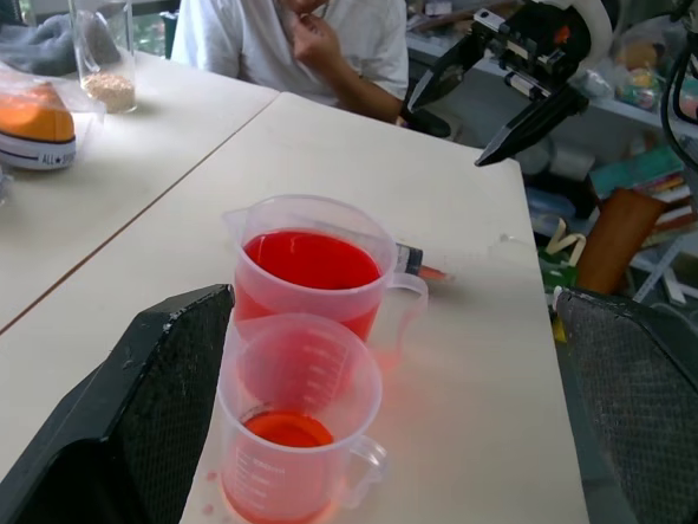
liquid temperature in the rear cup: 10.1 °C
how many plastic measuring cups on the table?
Two cups
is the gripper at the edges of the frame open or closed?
The gripper is open.
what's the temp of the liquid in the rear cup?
10.1 °C
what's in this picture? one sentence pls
A pale table with two clear plastic measuring cups of red liquid between black gripper fingers, with a person in a white shirt and another robot gripper in the background.
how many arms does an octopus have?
Eight arms
Depth estimate for the little red liquid at <287, 429>, please. Give it in cm. No need to be exact.
26 centimetres.
